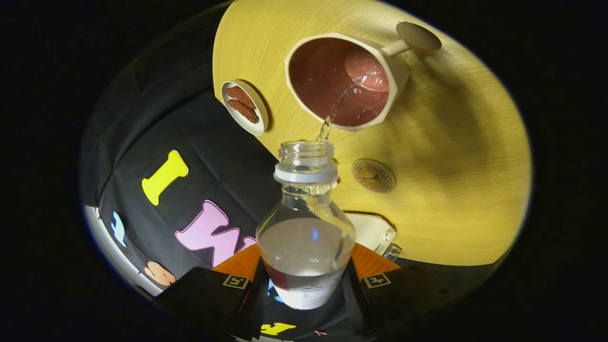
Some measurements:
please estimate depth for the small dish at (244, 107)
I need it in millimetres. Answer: 369 mm
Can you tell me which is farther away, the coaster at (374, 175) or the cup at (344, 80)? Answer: the coaster
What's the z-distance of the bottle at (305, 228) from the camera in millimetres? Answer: 80 mm
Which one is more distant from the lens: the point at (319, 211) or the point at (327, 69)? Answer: the point at (327, 69)
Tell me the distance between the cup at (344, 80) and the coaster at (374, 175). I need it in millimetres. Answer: 225 mm
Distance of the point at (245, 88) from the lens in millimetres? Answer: 284 mm
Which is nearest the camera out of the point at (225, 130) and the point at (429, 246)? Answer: the point at (429, 246)
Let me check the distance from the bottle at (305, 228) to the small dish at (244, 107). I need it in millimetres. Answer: 424 mm
